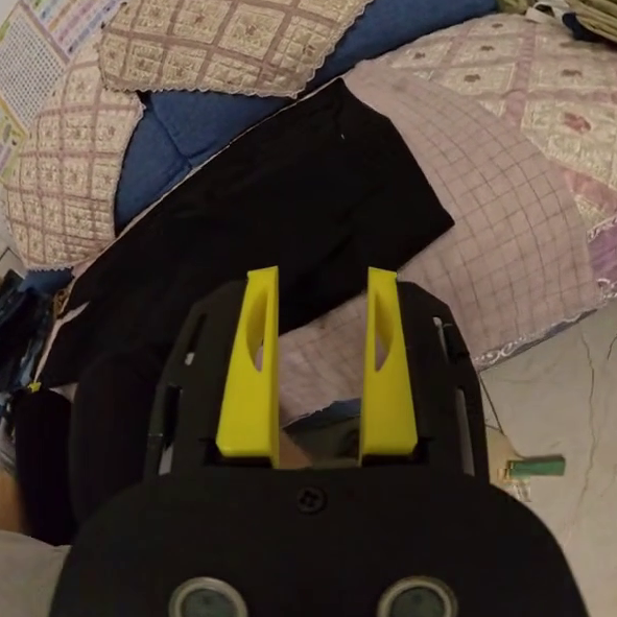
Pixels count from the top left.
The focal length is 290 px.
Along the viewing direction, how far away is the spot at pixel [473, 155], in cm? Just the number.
29.3

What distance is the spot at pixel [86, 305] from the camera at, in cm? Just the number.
85.3

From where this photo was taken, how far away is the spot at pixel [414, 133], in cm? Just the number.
37.2

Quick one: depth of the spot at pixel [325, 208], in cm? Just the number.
39.2

